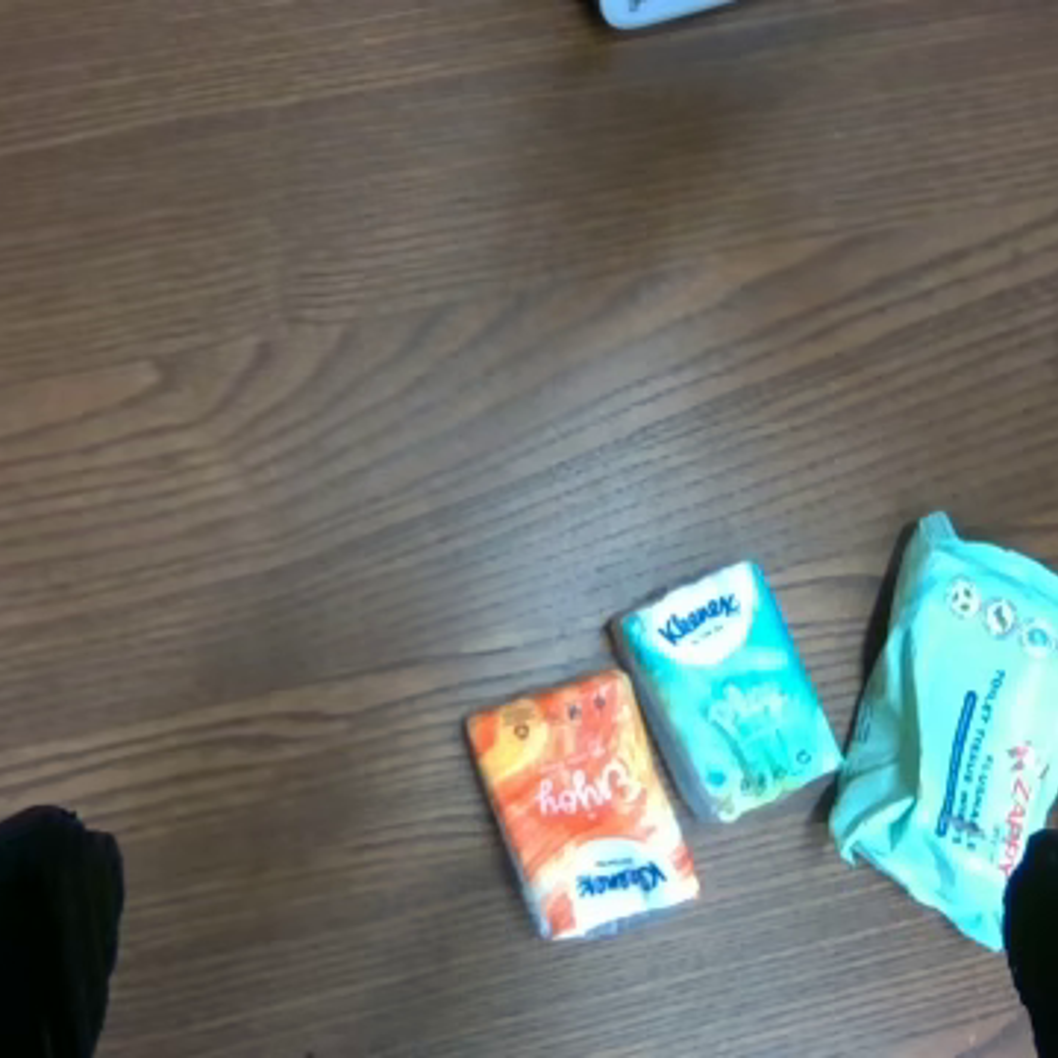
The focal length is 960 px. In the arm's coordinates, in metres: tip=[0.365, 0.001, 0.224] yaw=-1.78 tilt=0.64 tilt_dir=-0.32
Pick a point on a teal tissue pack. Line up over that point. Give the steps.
Teal tissue pack: at (706, 645)
Spot straight below the gripper: (499, 756)
Offset right in the image ≈ 0.064 m
Offset up in the image ≈ 0.034 m
Image right, in the arm's axes = (cos(yaw), sin(yaw)) = (cos(-1.78), sin(-1.78)) = (-0.208, -0.978)
Image up, in the arm's axes = (-sin(yaw), cos(yaw)) = (0.978, -0.208)
Move = offset right * image right + offset up * image up = 0.064 * (-0.208, -0.978) + 0.034 * (0.978, -0.208) = (0.020, -0.070) m
Goal = tip + move = (0.365, 0.001) + (0.020, -0.070) = (0.385, -0.069) m
Distance to move = sqrt(0.020^2 + (-0.070)^2) = 0.073 m
Lined up before the move (within 0.02 m)? 0.073 >= 0.02, so no
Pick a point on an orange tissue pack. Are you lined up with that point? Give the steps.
Orange tissue pack: at (562, 745)
Spot straight below the gripper: (499, 756)
Offset right in the image ≈ 0.019 m
Offset up in the image ≈ 0.003 m
Image right, in the arm's axes = (cos(yaw), sin(yaw)) = (cos(-1.78), sin(-1.78)) = (-0.208, -0.978)
Image up, in the arm's axes = (-sin(yaw), cos(yaw)) = (0.978, -0.208)
Move = offset right * image right + offset up * image up = 0.019 * (-0.208, -0.978) + 0.003 * (0.978, -0.208) = (-0.001, -0.019) m
Goal = tip + move = (0.365, 0.001) + (-0.001, -0.019) = (0.364, -0.018) m
Distance to move = sqrt((-0.001)^2 + (-0.019)^2) = 0.019 m
Lined up (within 0.02 m)? 0.019 < 0.02, so yes
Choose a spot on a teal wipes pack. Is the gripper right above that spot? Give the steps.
Teal wipes pack: at (980, 689)
Spot straight below the gripper: (499, 756)
Offset right in the image ≈ 0.158 m
Offset up in the image ≈ 0.021 m
Image right, in the arm's axes = (cos(yaw), sin(yaw)) = (cos(-1.78), sin(-1.78)) = (-0.208, -0.978)
Image up, in the arm's axes = (-sin(yaw), cos(yaw)) = (0.978, -0.208)
Move = offset right * image right + offset up * image up = 0.158 * (-0.208, -0.978) + 0.021 * (0.978, -0.208) = (-0.012, -0.159) m
Goal = tip + move = (0.365, 0.001) + (-0.012, -0.159) = (0.353, -0.158) m
Distance to move = sqrt((-0.012)^2 + (-0.159)^2) = 0.159 m
Lined up (within 0.02 m)? 0.159 >= 0.02, so no
